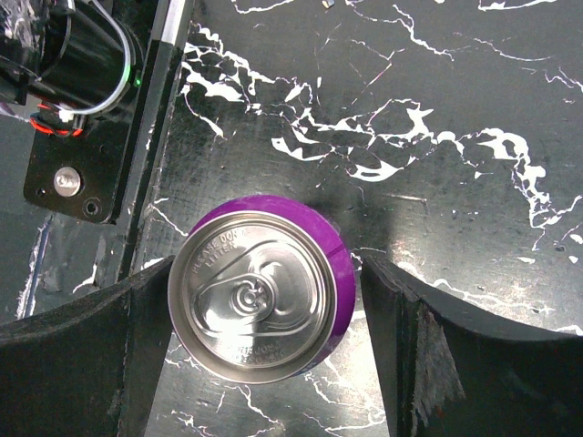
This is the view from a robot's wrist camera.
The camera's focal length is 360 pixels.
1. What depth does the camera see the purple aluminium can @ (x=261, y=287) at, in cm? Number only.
11.3
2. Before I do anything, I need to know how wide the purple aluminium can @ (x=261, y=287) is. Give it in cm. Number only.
6.2
